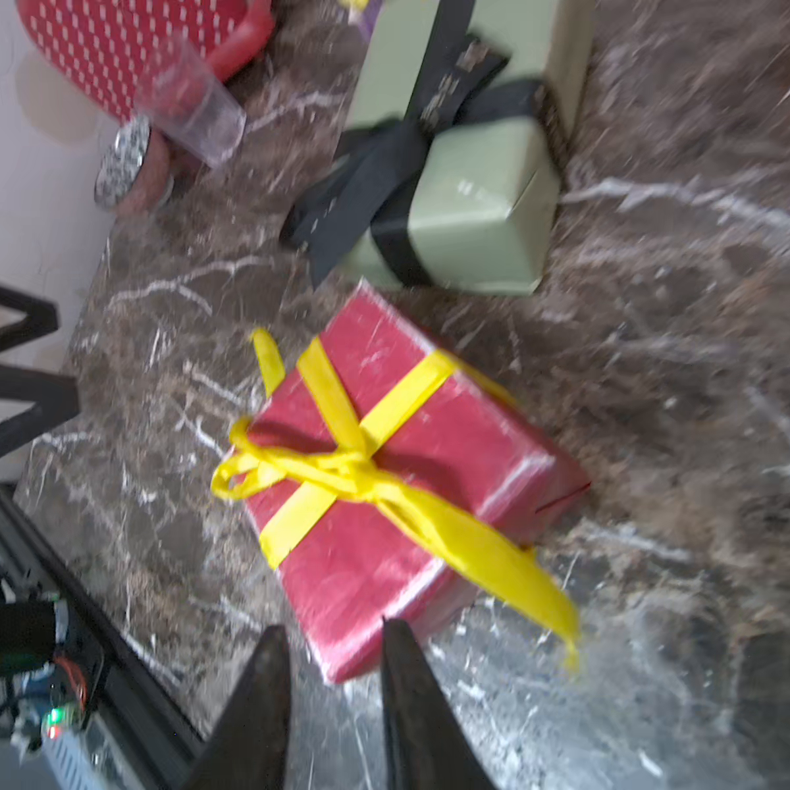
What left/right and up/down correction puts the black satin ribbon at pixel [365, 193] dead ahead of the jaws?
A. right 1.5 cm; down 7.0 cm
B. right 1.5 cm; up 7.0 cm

B

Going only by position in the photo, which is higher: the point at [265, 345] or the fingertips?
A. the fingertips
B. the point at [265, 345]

B

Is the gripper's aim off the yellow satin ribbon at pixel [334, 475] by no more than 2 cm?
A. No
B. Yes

A

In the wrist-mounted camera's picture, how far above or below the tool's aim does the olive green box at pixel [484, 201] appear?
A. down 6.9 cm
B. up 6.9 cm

B

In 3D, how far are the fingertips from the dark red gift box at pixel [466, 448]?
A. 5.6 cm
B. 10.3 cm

B

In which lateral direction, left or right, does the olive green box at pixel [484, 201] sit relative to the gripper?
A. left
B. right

B

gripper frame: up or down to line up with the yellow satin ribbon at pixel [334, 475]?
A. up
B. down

B

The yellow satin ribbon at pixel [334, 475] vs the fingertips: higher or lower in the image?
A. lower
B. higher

B

